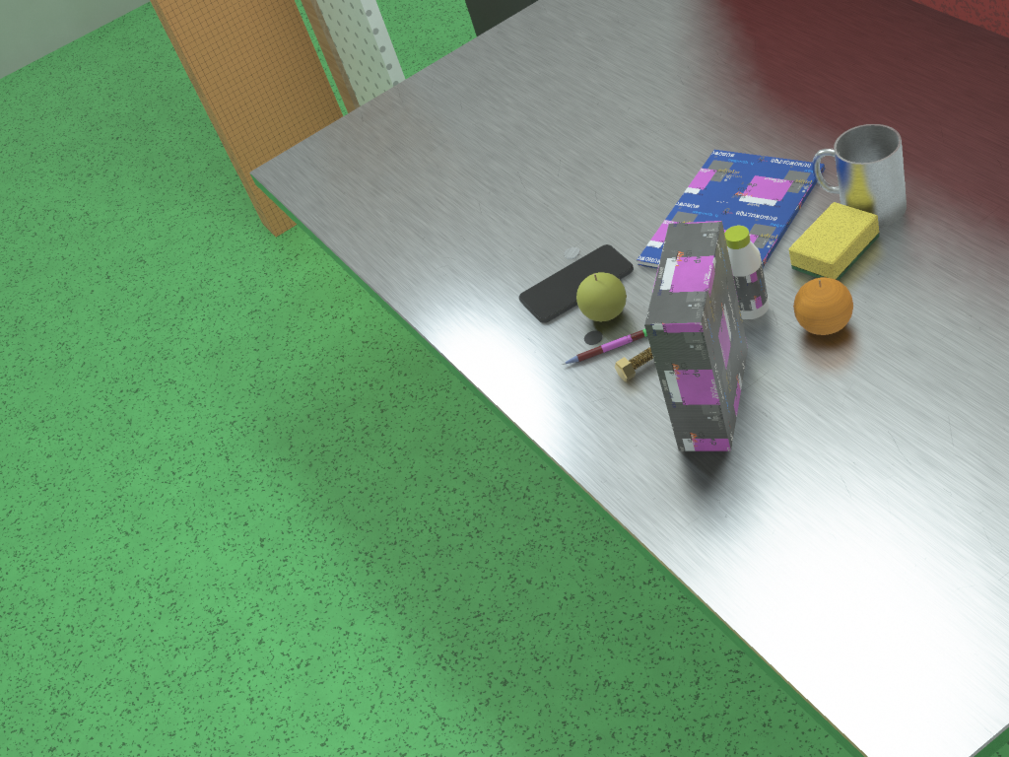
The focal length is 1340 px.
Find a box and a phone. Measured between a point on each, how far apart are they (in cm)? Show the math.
Box: at (698, 336), depth ≈ 144.9 cm
Phone: at (569, 280), depth ≈ 185.8 cm
Gap across the image ≈ 15.0 cm
Depth gap = 185.8 - 144.9 = 40.9 cm
Distance = √(gap across the image² + depth gap²) = √(15.0² + 40.9²) = 43.6 cm
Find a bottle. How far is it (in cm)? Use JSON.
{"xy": [747, 273], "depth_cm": 166.6}
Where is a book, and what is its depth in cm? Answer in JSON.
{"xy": [741, 199], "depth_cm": 187.7}
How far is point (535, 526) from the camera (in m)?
2.51
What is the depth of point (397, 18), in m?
4.05
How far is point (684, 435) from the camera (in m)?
1.57
